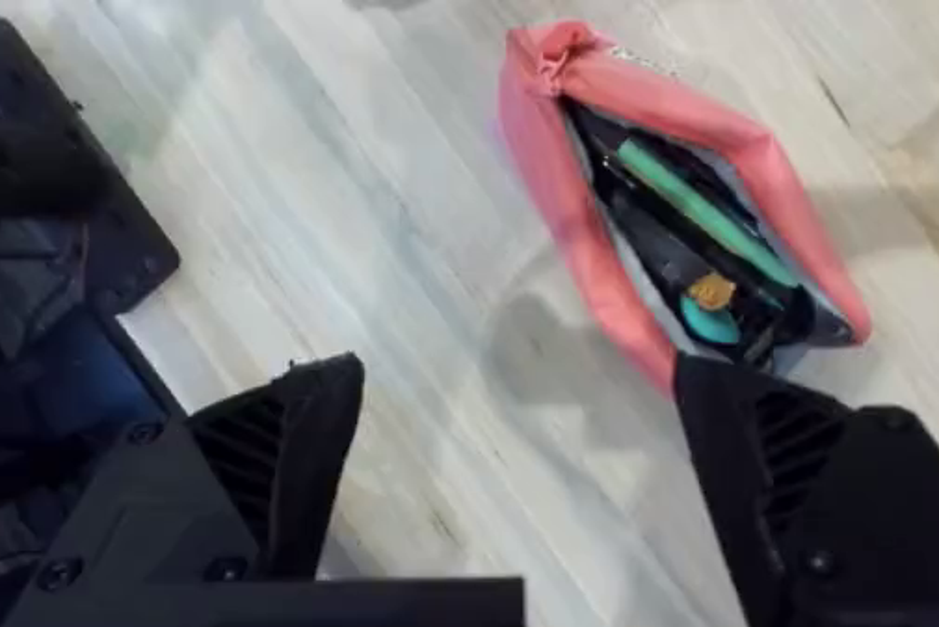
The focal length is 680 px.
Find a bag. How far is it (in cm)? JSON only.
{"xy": [620, 186], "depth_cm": 35.9}
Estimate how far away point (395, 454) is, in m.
0.451
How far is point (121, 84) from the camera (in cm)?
44.2
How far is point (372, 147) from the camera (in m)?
0.415
